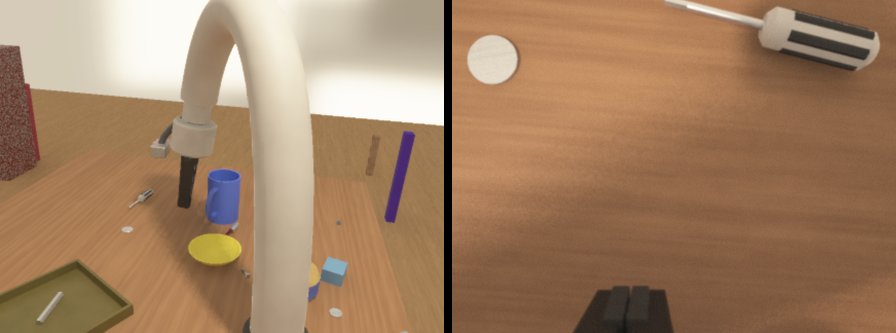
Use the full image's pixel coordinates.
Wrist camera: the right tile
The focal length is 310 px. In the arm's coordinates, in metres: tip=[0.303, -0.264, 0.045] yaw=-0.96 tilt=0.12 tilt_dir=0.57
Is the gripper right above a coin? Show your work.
Coin: pixel (493, 59)
Spot straight below the gripper: (638, 287)
Offset right in the picture ≈ -0.063 m
Offset up in the picture ≈ 0.099 m
Picture right, in the arm's axes = (cos(yaw), sin(yaw)) = (cos(-0.96), sin(-0.96)) = (0.574, -0.819)
Picture up, in the arm's axes = (-sin(yaw), cos(yaw)) = (0.819, 0.574)
Move = offset right × picture right + offset up × picture up = -0.063 × (0.574, -0.819) + 0.099 × (0.819, 0.574) = (0.045, 0.108) m
New position = tip + move = (0.303, -0.264) + (0.045, 0.108) = (0.348, -0.156) m
Length of the move = √(0.045² + 0.108²) = 0.117 m
Lined up (within 0.02 m)? 0.117 ≥ 0.02, so no
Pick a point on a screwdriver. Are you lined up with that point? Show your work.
Screwdriver: pixel (800, 34)
Spot straight below the gripper: (638, 287)
Offset right in the picture ≈ 0.066 m
Offset up in the picture ≈ 0.105 m
Picture right, in the arm's axes = (cos(yaw), sin(yaw)) = (cos(-0.96), sin(-0.96)) = (0.574, -0.819)
Picture up, in the arm's axes = (-sin(yaw), cos(yaw)) = (0.819, 0.574)
Move = offset right × picture right + offset up × picture up = 0.066 × (0.574, -0.819) + 0.105 × (0.819, 0.574) = (0.124, 0.006) m
New position = tip + move = (0.303, -0.264) + (0.124, 0.006) = (0.427, -0.258) m
Length of the move = √(0.124² + 0.006²) = 0.124 m
Lined up (within 0.02 m)? 0.124 ≥ 0.02, so no
